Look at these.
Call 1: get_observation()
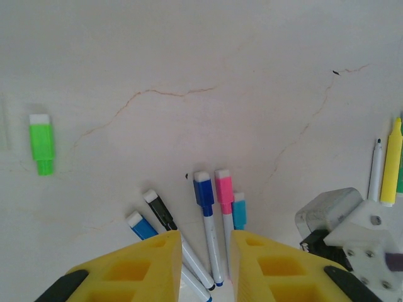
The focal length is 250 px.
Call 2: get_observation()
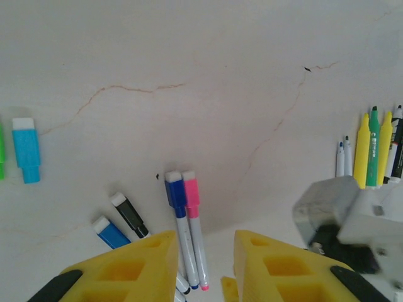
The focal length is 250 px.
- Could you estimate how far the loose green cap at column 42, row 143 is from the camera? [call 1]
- Around 16.5 cm.
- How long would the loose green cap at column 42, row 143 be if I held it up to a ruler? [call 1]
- Maybe 4.1 cm.
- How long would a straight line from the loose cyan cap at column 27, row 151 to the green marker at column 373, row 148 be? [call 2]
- About 41.1 cm.
